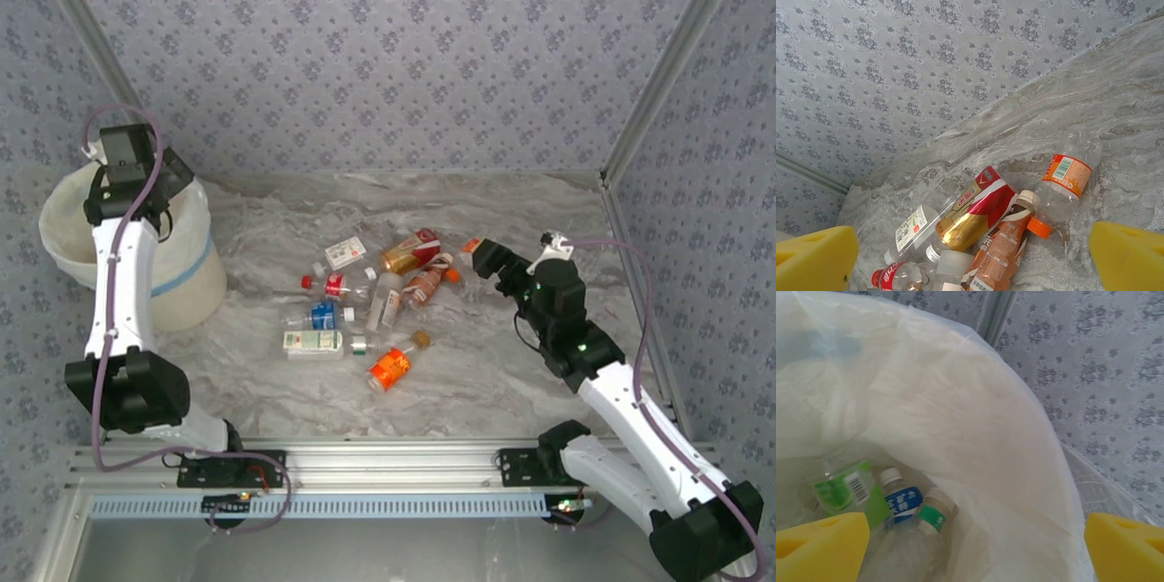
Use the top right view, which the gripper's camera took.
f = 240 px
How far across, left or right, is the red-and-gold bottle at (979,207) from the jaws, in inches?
0.5 inches right
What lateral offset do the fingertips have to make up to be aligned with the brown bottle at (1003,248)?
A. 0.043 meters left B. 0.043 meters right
B
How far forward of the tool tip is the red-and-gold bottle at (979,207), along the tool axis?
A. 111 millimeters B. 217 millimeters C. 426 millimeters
B
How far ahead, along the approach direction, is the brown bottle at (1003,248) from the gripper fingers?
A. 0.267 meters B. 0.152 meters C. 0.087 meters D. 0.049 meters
B
